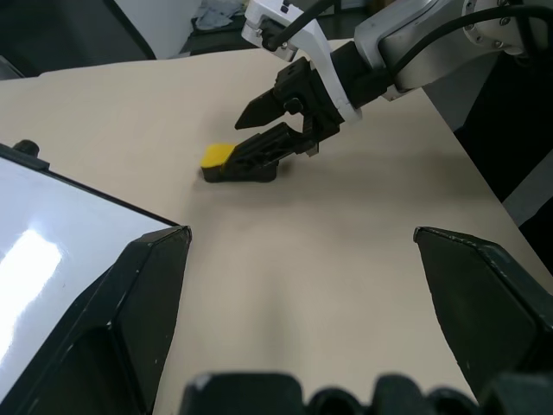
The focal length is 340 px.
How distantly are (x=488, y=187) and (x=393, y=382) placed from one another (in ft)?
0.876

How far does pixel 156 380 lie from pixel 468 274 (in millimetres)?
72

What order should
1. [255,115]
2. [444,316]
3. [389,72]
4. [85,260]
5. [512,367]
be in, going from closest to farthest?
[512,367] < [444,316] < [85,260] < [389,72] < [255,115]

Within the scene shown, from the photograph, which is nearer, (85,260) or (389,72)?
(85,260)

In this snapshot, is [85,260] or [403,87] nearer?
[85,260]

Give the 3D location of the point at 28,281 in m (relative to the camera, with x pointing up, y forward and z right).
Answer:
(-0.037, 0.172, -0.126)

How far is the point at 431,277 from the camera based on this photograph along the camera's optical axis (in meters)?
0.093

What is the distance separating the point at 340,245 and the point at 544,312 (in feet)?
0.612

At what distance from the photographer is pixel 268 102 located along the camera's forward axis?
27.8 centimetres

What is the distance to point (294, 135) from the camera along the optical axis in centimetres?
26.3

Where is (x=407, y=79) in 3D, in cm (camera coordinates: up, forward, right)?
(9.1, 23.6, 9.2)

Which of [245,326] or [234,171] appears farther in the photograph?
[234,171]

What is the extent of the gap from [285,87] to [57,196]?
16.8cm

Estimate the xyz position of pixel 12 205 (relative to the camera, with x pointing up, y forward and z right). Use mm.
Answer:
(2, 192, -150)

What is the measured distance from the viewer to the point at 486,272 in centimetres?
7.0

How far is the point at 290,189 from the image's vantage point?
291 millimetres

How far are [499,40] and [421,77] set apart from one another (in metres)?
0.048

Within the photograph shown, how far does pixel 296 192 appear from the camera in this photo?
28.9 centimetres

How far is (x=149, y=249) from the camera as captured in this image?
0.240ft

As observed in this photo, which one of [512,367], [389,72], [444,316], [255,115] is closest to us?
[512,367]

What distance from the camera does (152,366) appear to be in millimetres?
71

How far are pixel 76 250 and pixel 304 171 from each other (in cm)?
18.8

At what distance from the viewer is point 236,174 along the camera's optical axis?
29.5 cm
